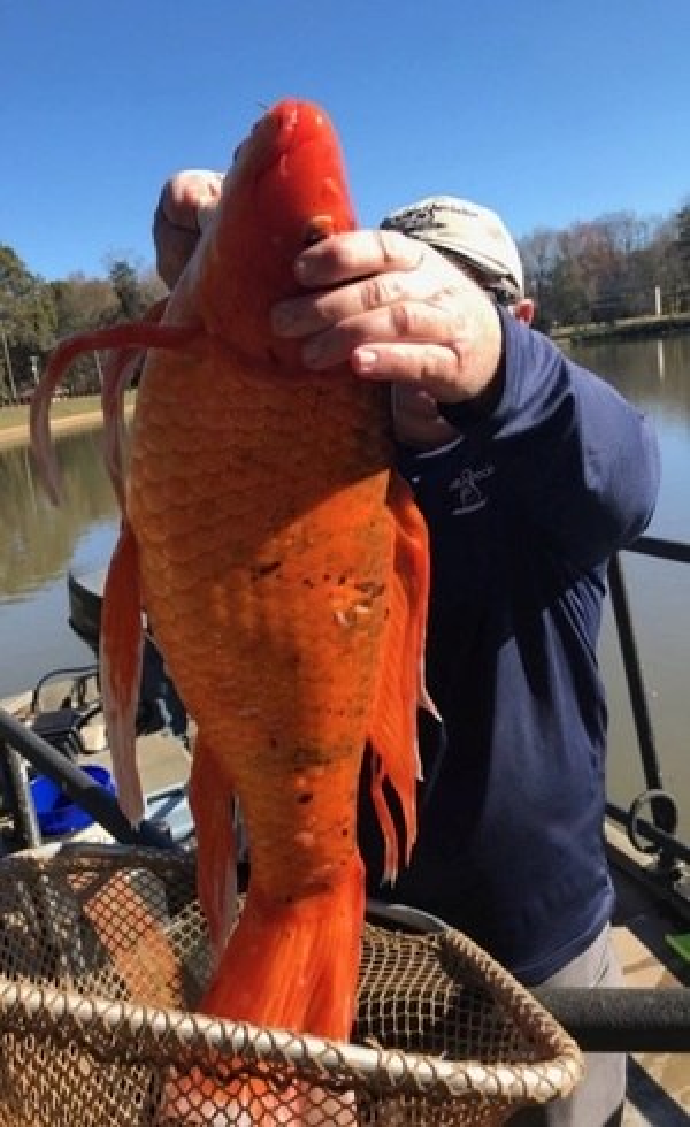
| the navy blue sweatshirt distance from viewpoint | 6.1 feet |
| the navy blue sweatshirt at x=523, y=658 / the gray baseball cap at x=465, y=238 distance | 1.5 feet |
